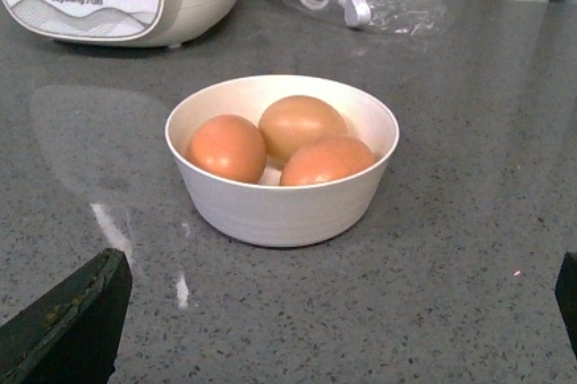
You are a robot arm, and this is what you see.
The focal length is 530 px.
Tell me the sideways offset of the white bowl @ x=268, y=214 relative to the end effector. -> Left 0.019 meters
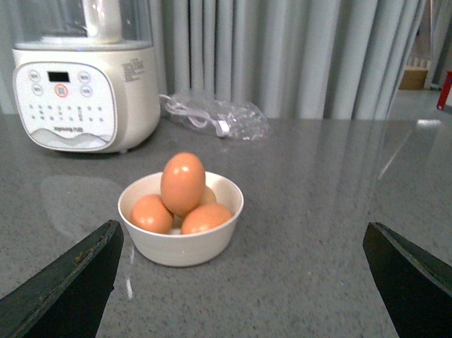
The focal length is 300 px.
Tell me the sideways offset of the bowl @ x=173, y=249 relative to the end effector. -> Left 0.043 meters
